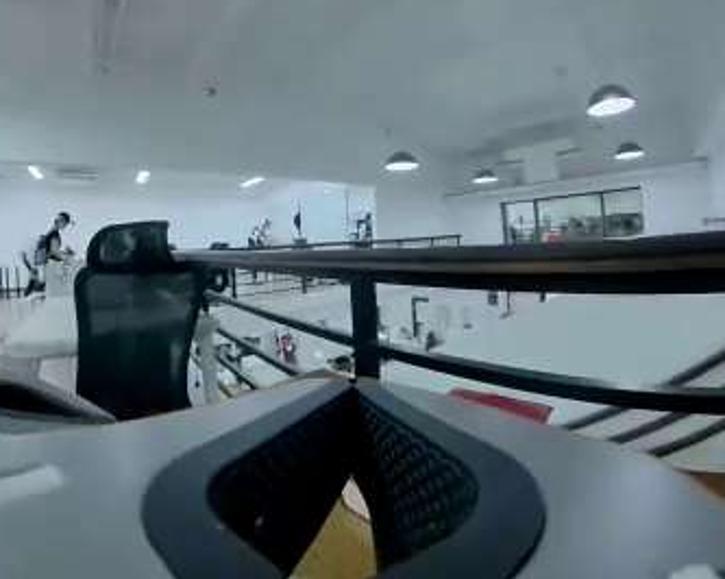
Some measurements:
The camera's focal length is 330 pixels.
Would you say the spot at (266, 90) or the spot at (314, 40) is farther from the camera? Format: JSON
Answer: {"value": "spot at (266, 90)"}
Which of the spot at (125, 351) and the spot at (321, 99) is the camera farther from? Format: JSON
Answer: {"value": "spot at (321, 99)"}
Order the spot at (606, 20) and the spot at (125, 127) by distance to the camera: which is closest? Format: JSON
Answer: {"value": "spot at (606, 20)"}
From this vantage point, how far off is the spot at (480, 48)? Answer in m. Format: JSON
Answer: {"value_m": 3.03}
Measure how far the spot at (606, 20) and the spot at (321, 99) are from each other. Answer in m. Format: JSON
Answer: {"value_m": 3.77}
